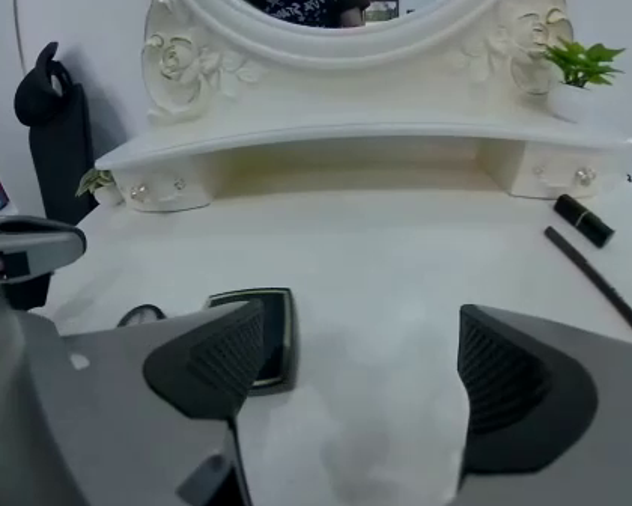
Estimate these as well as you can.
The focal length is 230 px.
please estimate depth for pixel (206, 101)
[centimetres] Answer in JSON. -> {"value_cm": 28.5}
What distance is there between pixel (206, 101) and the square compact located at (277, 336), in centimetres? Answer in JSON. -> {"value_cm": 33.7}
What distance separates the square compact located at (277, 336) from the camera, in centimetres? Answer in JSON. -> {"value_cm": 13.7}
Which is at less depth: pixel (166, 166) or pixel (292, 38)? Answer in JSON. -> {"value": "pixel (292, 38)"}
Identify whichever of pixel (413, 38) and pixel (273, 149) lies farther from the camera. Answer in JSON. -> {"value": "pixel (273, 149)"}
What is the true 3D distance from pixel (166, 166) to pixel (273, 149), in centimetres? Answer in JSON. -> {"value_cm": 15.1}
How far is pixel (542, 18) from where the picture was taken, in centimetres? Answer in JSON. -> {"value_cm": 9.2}
